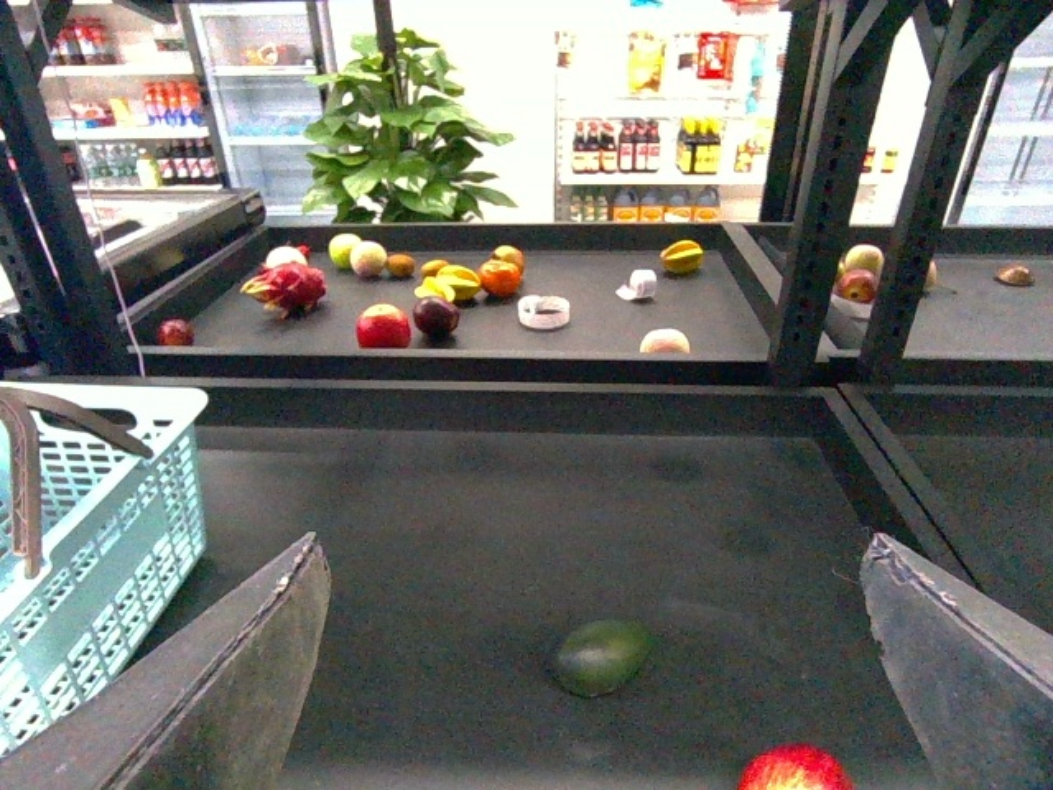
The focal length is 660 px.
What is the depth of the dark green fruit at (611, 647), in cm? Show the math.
True size ≈ 8.8 cm
Opposite edges: (561, 686), (641, 625)
Size in the image = √((641 - 561)² + (686 - 625)²) = 101 px
Distance = focal length · true size / size in the image = 660 · 8.8 / 101 = 57.5 cm
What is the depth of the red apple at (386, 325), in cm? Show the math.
True size ≈ 8.8 cm
Opposite edges: (356, 325), (408, 325)
Size in the image = 408 - 356 = 52 px
Distance = focal length · true size / size in the image = 660 · 8.8 / 52 = 111.7 cm
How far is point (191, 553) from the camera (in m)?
0.68
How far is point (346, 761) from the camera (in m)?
0.52
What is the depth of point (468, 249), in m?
1.63
